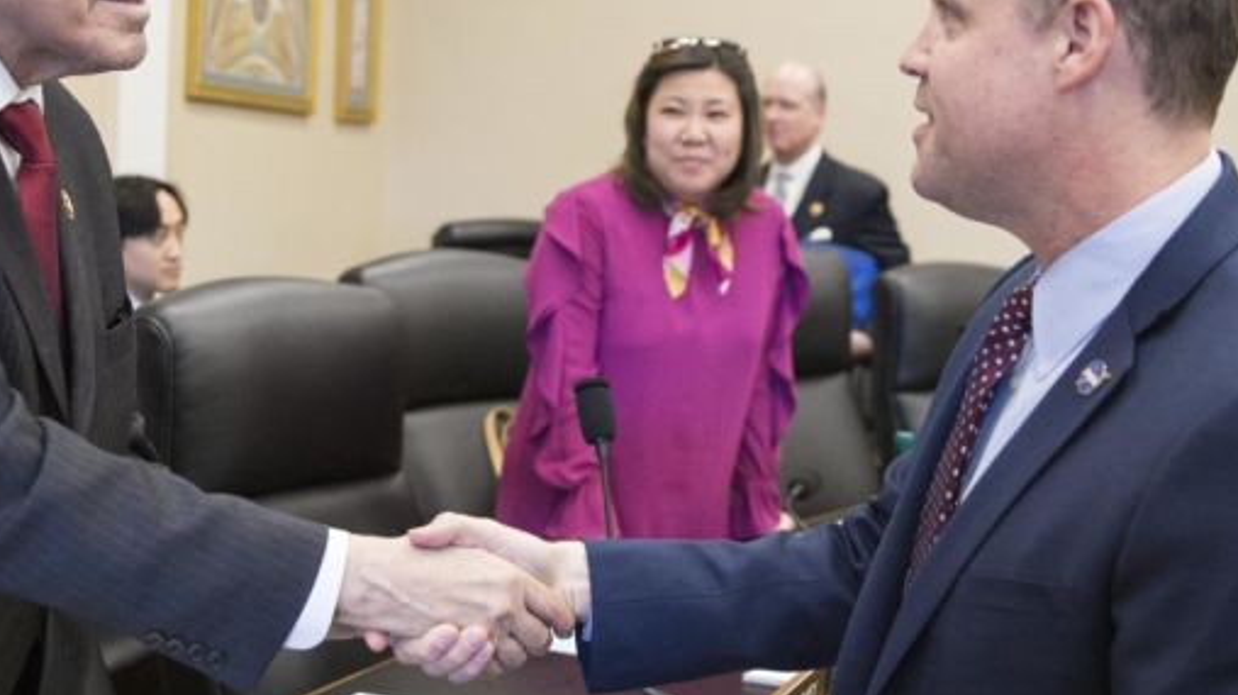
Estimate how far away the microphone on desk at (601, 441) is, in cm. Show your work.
Opposite edges: (590, 377), (615, 538)
Real span ≈ 19.7 cm
Span in the image = √((615 - 590)² + (538 - 377)²) = 163 px
Focal length ≈ 1770 px
Depth = focal length · real span / span in the image = 1770 · 19.7 / 163 = 213.9 cm
